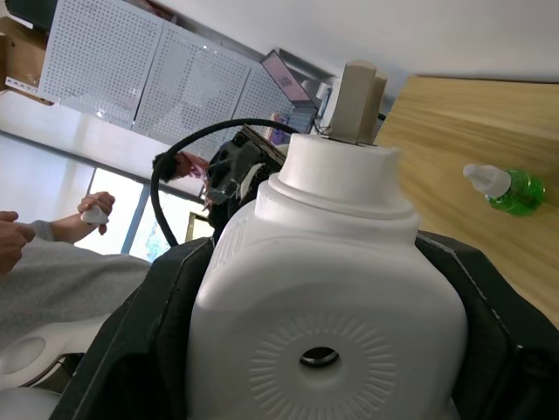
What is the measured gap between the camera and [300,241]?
0.064 metres

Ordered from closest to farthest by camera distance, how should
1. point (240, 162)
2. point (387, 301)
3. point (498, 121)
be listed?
point (387, 301) < point (240, 162) < point (498, 121)

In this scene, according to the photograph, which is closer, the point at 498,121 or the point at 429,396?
the point at 429,396

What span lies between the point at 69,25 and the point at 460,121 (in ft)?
4.328

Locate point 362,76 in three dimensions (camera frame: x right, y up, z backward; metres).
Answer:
(0.018, 0.028, -0.072)

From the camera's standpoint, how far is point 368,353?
0.221 ft

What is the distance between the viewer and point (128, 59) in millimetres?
1248

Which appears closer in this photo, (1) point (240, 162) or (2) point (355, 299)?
(2) point (355, 299)

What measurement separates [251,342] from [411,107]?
0.588 meters

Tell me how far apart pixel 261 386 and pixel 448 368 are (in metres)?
0.038

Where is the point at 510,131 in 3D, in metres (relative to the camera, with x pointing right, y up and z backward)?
(0.261, 0.088, -0.382)

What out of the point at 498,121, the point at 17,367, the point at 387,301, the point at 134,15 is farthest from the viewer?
the point at 134,15

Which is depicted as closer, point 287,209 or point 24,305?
point 287,209

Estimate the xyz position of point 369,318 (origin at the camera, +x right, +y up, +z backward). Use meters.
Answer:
(0.017, -0.021, -0.065)

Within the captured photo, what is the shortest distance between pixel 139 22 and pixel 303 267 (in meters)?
1.418

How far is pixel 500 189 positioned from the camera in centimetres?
32.0

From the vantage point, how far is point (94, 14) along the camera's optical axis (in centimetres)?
117.0

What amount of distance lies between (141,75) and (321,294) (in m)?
1.421

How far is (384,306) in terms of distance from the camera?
6.4cm

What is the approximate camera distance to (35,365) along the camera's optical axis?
0.291 m

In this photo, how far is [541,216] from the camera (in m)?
0.319

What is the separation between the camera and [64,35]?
118.4 cm

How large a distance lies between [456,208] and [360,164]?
15.94 inches
